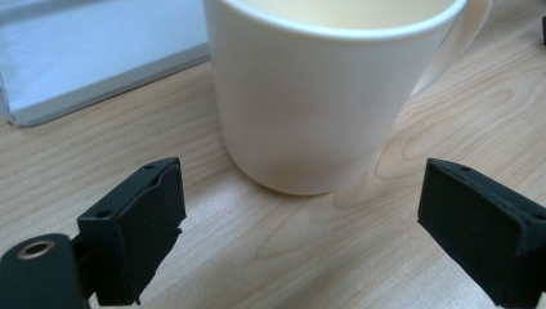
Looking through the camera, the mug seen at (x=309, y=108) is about 3.5in away.
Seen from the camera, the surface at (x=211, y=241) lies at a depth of 5.0in.
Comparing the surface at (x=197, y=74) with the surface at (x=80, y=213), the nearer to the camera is the surface at (x=80, y=213).
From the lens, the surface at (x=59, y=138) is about 6.0in away.
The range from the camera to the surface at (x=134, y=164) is 5.8in.
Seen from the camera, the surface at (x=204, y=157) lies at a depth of 6.0in.
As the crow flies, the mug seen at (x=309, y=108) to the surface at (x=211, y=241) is 3.1in.
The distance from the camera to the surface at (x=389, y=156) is 6.2in.
